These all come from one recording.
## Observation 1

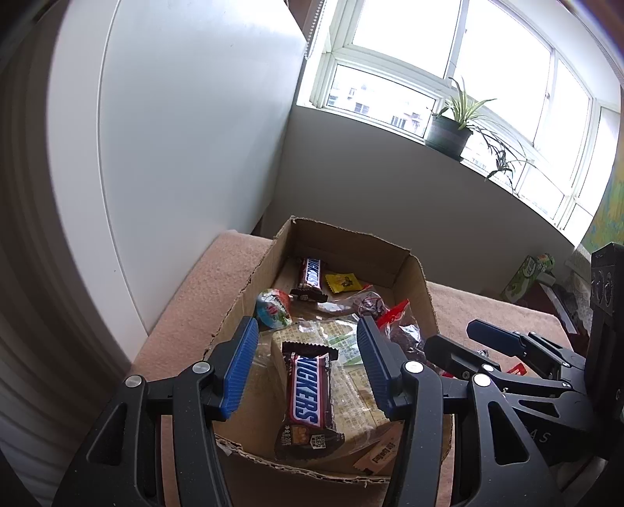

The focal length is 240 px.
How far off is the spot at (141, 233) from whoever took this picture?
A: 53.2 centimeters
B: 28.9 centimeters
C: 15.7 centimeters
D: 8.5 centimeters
C

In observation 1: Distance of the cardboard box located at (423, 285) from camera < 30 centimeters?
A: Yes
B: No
A

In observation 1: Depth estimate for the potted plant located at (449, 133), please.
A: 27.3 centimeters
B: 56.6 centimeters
B

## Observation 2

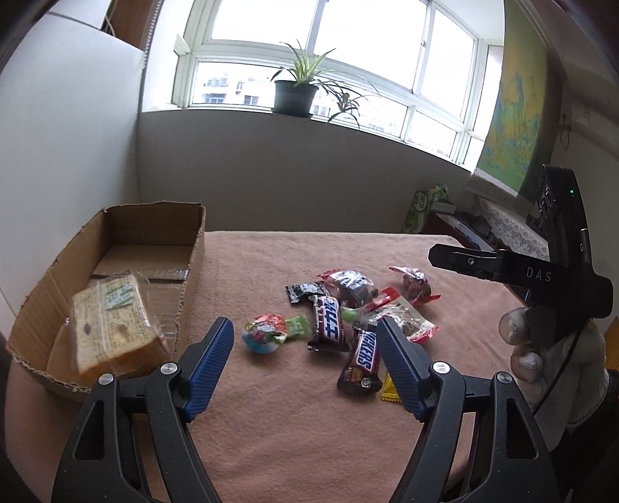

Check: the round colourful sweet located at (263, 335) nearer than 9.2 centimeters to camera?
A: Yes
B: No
B

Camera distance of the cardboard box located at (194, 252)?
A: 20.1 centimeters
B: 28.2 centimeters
A

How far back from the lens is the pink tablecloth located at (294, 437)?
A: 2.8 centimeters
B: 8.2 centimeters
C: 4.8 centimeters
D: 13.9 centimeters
D

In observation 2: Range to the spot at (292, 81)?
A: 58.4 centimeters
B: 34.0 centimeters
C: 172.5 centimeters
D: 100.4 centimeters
A

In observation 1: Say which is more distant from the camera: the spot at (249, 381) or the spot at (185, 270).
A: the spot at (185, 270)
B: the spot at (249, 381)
A

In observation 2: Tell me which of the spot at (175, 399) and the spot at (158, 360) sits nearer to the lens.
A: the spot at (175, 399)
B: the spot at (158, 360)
A

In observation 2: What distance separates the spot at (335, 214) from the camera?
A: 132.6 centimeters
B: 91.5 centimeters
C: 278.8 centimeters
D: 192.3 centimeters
B

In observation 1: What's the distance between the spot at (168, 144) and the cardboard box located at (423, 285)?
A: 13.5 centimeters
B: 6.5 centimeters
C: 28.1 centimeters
C

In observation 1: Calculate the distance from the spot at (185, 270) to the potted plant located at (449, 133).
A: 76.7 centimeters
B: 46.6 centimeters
A

